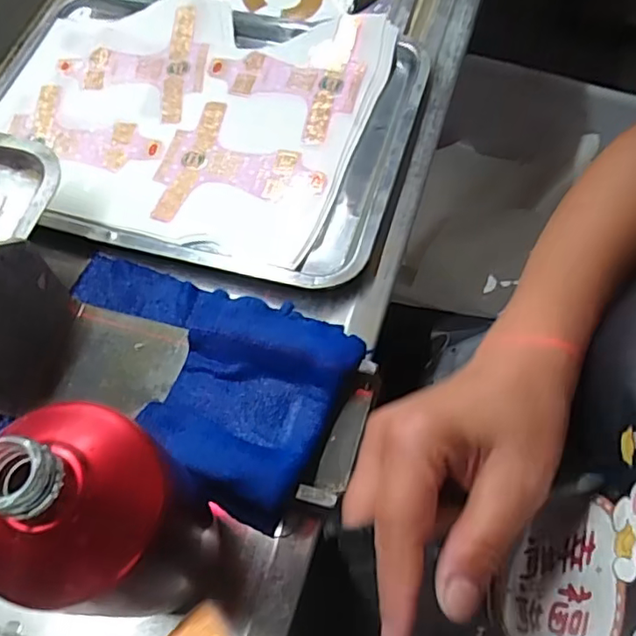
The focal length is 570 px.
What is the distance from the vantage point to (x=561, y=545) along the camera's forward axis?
0.263m

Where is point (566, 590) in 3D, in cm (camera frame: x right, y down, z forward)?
(10.9, 12.1, 24.5)

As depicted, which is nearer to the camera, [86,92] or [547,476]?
[547,476]

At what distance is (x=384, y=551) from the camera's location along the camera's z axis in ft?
0.707

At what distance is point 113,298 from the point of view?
0.444 meters

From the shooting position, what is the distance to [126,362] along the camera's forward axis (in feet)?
1.337

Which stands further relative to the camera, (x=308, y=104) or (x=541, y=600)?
(x=308, y=104)

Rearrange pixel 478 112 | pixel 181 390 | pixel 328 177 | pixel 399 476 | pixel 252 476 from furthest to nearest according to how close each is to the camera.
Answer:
1. pixel 478 112
2. pixel 328 177
3. pixel 181 390
4. pixel 252 476
5. pixel 399 476

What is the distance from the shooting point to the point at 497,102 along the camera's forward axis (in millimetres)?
1285

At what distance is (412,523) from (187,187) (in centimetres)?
36.5

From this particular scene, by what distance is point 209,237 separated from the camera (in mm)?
463

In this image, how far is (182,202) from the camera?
0.482m

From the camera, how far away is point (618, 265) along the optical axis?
1.010 ft

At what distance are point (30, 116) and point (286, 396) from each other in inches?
15.18

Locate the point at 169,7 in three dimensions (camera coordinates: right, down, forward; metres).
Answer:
(-0.153, -0.310, 0.608)

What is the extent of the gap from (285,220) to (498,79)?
94.2 centimetres

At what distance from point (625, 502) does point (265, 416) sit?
0.207 metres

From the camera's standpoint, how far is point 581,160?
1106 millimetres

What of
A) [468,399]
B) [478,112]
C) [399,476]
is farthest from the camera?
[478,112]

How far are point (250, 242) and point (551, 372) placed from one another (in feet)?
0.872

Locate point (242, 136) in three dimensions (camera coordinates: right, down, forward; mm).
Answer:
(-68, -156, 518)

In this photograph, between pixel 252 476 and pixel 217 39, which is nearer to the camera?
pixel 252 476

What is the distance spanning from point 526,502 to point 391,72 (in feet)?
1.445
